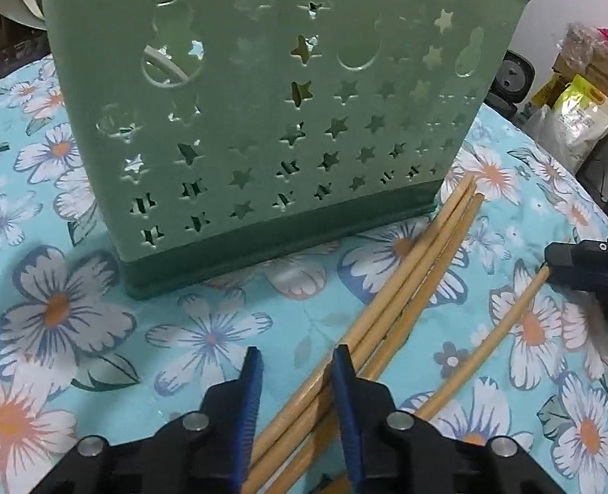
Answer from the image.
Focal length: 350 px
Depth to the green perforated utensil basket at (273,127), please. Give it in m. 0.112 metres.
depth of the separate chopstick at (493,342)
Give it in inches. 5.6 inches.
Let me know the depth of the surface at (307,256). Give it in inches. 6.3 inches.
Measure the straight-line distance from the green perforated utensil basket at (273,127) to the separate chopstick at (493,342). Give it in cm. 13.4 centimetres.
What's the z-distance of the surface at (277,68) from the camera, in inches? 3.7 inches.
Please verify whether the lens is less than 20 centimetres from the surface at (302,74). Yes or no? Yes.
